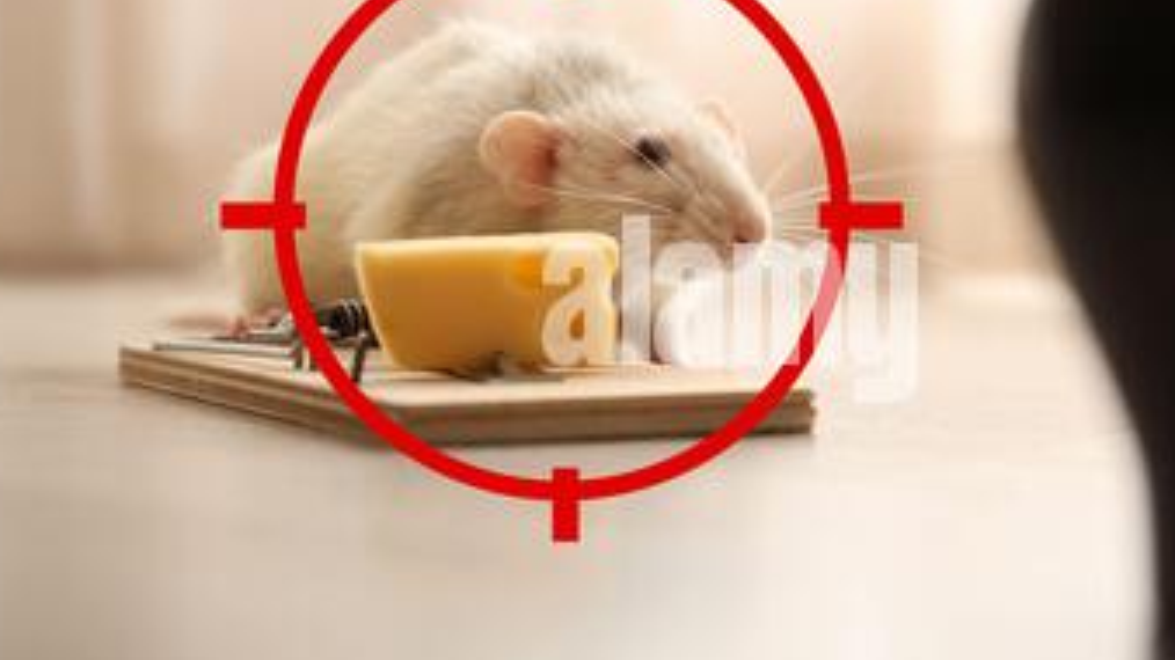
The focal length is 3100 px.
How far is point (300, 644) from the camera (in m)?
0.570
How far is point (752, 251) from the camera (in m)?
0.812
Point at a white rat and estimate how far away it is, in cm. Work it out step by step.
Location: (498, 161)
Edges: (234, 189), (735, 133)
Span in the image = √((735 - 234)² + (189 - 133)²) = 504 px
Real span ≈ 13.4 cm
Depth = focal length · real span / span in the image = 3100 · 13.4 / 504 = 82.4 cm
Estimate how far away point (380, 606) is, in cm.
58.9
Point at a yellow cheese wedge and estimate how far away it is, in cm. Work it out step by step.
Location: (491, 300)
Edges: (366, 300), (613, 303)
Span in the image = √((613 - 366)² + (303 - 300)²) = 247 px
Real span ≈ 6.1 cm
Depth = focal length · real span / span in the image = 3100 · 6.1 / 247 = 76.6 cm
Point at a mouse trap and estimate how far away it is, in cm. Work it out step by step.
Location: (439, 394)
Edges: (119, 366), (815, 415)
Span in the image = √((815 - 119)² + (415 - 366)²) = 698 px
Real span ≈ 16.9 cm
Depth = focal length · real span / span in the image = 3100 · 16.9 / 698 = 75.1 cm
